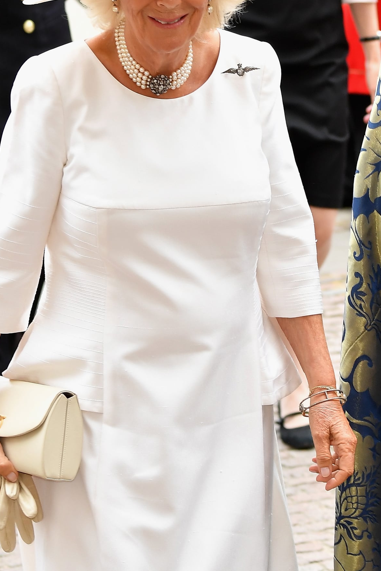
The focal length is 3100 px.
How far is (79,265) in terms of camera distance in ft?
16.8

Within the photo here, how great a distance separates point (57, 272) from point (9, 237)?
0.16 metres

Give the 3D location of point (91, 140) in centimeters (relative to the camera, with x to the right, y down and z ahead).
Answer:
(-16, -24, 502)

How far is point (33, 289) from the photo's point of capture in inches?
205

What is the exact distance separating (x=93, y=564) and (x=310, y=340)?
55cm

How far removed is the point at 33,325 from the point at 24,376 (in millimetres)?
89

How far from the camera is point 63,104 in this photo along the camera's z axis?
16.5 feet

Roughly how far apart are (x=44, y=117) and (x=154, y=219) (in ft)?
0.82

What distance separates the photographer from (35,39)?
30.6 ft

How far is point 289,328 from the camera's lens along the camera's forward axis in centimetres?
540

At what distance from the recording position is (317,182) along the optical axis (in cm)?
971

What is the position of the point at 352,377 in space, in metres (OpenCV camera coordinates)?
(0.27, 0.15, 5.11)

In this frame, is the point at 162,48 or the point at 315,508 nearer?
the point at 162,48

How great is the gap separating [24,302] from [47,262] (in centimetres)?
13

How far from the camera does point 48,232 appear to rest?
5161mm

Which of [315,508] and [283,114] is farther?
[315,508]

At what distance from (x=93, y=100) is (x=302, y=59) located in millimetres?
4609

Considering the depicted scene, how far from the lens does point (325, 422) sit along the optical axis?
5.11 m

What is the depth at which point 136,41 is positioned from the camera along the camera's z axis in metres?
5.05

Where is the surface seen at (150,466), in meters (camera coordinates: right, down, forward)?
(-0.06, 0.30, 5.07)
